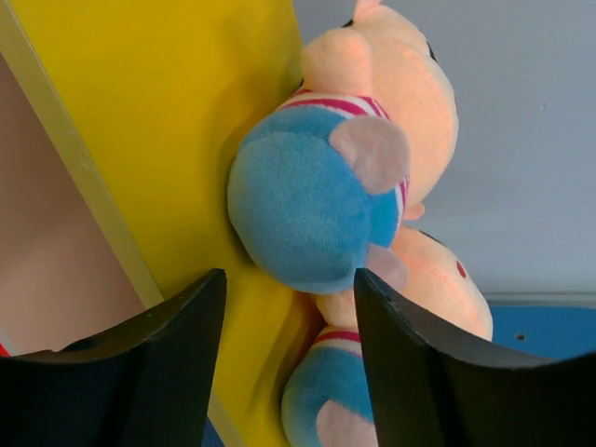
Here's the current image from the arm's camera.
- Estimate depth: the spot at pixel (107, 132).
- 4.2 inches from the camera.
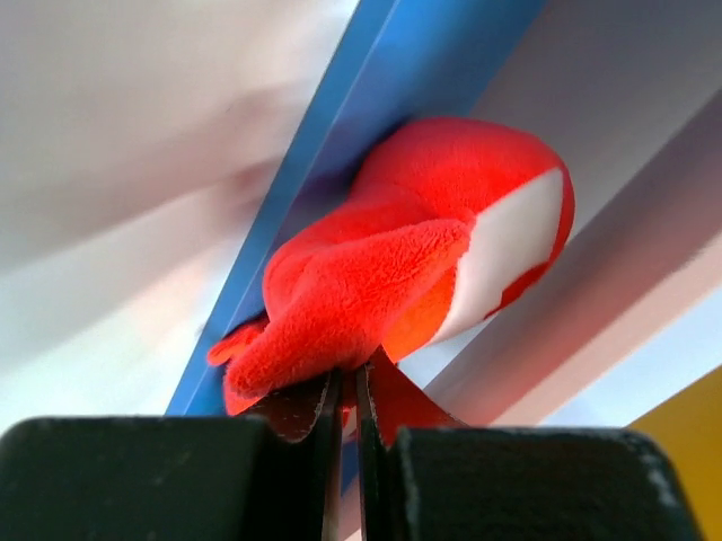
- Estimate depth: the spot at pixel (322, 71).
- 6.3 inches from the camera.
